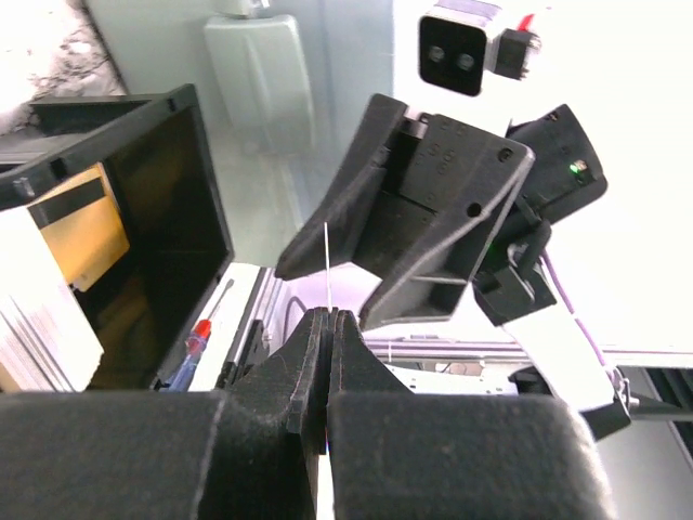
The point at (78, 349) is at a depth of 0.183 meters.
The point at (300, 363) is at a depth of 0.094 meters.
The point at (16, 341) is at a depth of 0.154 meters.
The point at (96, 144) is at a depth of 0.162 meters.
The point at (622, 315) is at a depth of 0.808 meters.
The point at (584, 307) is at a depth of 0.805 meters.
